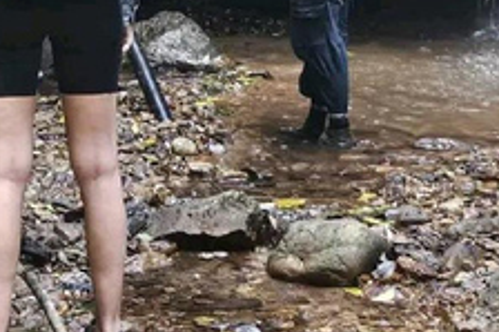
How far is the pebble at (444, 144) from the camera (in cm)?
609.0
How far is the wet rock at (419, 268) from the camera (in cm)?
407.8
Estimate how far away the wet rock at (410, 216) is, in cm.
472.3
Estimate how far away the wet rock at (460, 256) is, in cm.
419.1
